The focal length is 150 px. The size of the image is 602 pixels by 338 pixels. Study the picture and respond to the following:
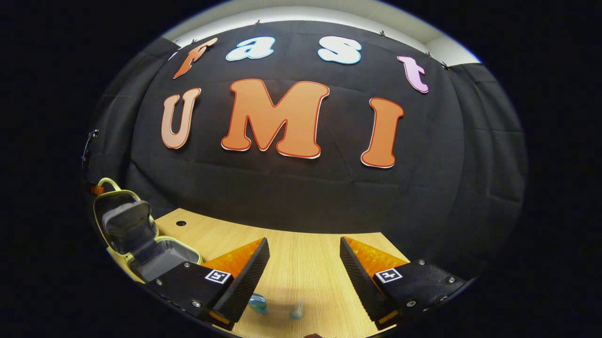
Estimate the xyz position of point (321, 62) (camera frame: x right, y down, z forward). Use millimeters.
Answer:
(67, -472, 420)

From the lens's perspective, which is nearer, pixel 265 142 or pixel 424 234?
pixel 265 142

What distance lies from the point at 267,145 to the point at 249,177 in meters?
0.15

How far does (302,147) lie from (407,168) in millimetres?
437

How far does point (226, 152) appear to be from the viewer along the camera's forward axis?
0.51m

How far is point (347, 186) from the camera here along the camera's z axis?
1.799 ft

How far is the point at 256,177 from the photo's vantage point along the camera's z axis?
0.54 meters

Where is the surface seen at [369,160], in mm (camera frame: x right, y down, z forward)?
(240, -53, 516)

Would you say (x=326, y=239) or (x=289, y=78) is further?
(x=326, y=239)

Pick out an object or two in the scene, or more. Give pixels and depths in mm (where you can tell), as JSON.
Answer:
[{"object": "blue skin care tube", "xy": [258, 303]}, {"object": "suitcase", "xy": [123, 220]}, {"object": "light wooden table", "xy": [301, 267], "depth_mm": 411}]

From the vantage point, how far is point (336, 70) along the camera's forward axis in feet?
1.40

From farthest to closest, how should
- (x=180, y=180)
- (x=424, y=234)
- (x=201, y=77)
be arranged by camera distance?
(x=424, y=234)
(x=180, y=180)
(x=201, y=77)

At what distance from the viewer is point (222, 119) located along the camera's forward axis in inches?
18.85

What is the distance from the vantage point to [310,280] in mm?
350

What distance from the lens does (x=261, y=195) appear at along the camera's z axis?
566 mm

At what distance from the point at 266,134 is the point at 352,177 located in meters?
0.35

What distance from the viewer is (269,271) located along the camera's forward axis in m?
0.38

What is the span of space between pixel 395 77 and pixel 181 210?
127.0 centimetres
